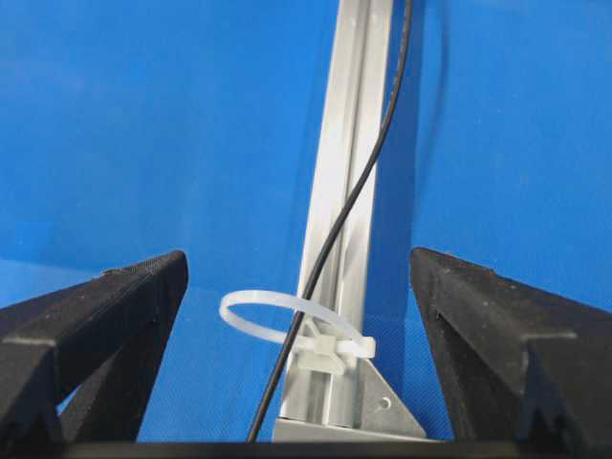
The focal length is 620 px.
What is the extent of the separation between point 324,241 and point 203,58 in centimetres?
14.9

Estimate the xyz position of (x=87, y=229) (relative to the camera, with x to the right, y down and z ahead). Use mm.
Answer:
(-108, -4, 313)

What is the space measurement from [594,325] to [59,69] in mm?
343

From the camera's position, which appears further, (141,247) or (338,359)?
(141,247)

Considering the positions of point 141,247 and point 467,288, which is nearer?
point 467,288

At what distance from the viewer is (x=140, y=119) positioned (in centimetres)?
34.4

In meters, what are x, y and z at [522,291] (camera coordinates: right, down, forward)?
(0.039, 0.009, 0.109)

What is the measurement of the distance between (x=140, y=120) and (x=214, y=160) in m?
0.05

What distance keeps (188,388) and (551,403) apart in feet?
0.73

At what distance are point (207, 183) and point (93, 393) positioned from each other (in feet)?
0.72

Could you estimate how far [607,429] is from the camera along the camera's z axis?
2.63 inches

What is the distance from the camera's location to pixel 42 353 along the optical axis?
0.267 feet

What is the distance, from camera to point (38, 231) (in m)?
0.31

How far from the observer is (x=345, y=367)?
253mm

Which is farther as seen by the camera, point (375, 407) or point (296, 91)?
point (296, 91)

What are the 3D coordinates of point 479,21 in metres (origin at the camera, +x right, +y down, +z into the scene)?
(0.108, -0.131, 0.377)

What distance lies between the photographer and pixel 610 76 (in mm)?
359

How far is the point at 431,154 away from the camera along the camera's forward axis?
33.6 centimetres

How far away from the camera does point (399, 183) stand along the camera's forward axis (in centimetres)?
32.7

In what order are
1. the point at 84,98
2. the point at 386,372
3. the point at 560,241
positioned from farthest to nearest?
the point at 84,98
the point at 560,241
the point at 386,372

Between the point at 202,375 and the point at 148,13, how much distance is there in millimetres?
226

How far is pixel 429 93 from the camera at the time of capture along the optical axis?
1.157 ft

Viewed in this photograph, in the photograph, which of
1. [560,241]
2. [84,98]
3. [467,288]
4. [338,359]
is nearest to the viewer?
[467,288]
